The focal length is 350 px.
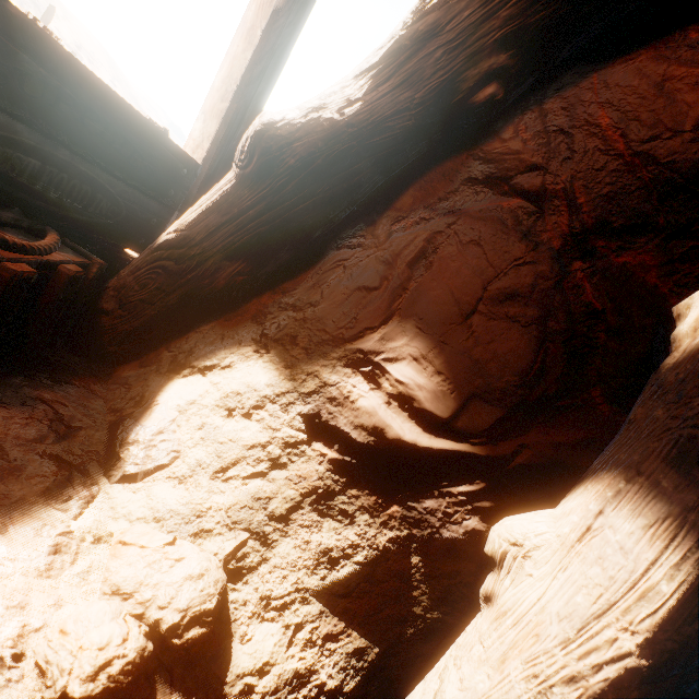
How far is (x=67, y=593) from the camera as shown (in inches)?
33.0

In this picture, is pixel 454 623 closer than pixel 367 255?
Yes

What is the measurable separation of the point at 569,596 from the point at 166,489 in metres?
1.11

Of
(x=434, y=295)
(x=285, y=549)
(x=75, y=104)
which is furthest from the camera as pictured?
(x=75, y=104)

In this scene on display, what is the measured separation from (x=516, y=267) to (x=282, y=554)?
118 centimetres

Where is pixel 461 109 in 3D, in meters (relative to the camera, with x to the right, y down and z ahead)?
(0.41, -0.88, 1.28)

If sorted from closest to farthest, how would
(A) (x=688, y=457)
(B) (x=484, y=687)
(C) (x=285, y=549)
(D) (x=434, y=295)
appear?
(A) (x=688, y=457) → (B) (x=484, y=687) → (C) (x=285, y=549) → (D) (x=434, y=295)

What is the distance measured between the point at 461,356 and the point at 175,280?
1251 millimetres

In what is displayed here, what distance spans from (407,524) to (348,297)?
81cm

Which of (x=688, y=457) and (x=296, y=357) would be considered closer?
(x=688, y=457)

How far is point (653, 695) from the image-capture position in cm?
66

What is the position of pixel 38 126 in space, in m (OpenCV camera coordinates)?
(-1.12, -0.81, 1.26)

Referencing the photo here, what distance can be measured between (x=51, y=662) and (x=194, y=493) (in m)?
0.45

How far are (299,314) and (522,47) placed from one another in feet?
3.92

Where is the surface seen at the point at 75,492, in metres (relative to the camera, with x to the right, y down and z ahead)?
(-0.83, 0.43, 1.06)

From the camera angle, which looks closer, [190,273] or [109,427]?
[109,427]

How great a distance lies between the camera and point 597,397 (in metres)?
1.09

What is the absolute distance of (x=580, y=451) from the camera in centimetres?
108

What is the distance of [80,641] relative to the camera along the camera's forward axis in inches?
28.3

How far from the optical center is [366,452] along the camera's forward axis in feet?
3.72

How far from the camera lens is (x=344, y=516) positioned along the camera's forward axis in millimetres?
1101

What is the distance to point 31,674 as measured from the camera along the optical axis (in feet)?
2.27

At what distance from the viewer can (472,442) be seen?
1131 millimetres
